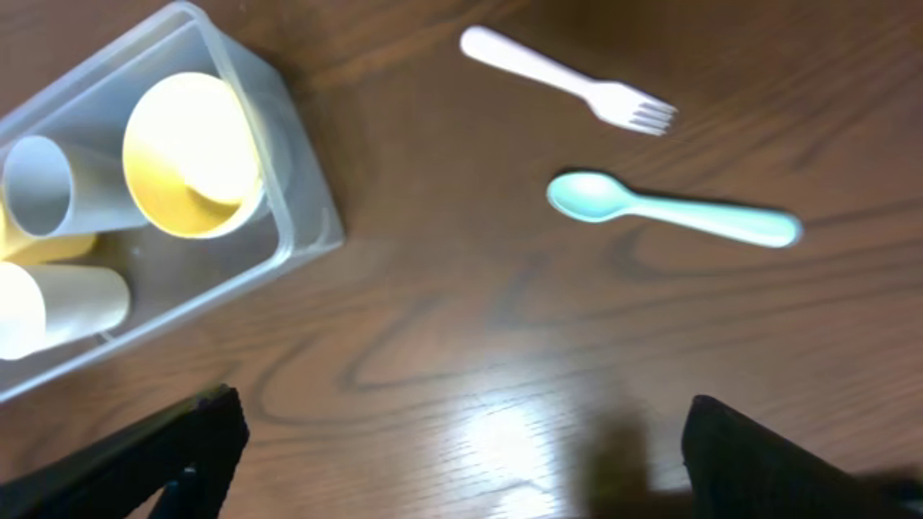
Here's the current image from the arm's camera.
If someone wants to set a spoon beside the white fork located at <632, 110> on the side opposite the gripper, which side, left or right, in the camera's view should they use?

right

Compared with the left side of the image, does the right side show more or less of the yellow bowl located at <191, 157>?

less

